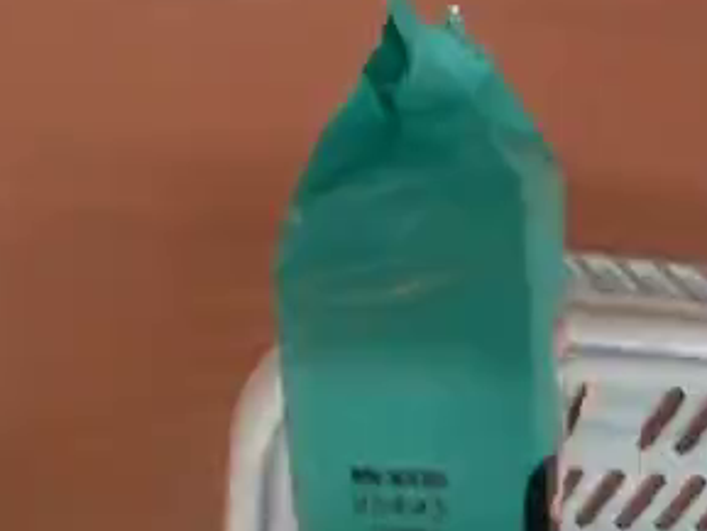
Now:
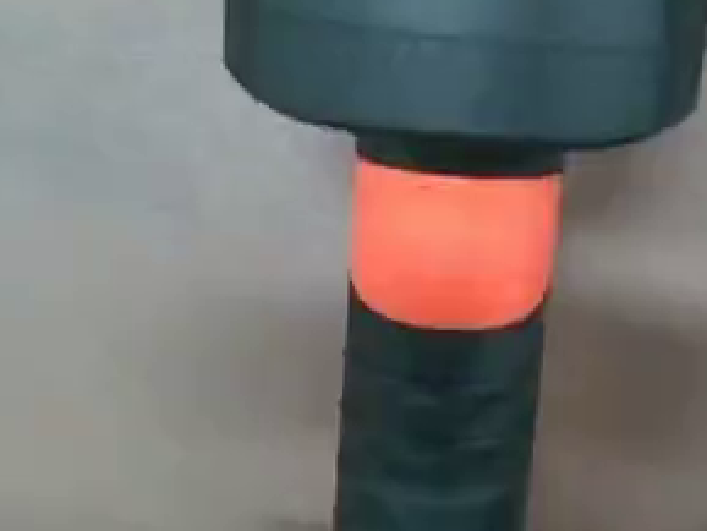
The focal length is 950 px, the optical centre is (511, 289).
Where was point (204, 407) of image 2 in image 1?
out of view
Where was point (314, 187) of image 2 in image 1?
out of view
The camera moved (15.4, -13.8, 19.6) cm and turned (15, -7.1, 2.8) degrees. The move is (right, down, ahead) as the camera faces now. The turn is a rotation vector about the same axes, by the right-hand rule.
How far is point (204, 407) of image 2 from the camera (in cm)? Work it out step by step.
In image 1: out of view, so can't triangulate
Estimated depth ≈ 21.0 cm
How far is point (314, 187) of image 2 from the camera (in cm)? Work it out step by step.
In image 1: out of view, so can't triangulate
Estimated depth ≈ 20.6 cm
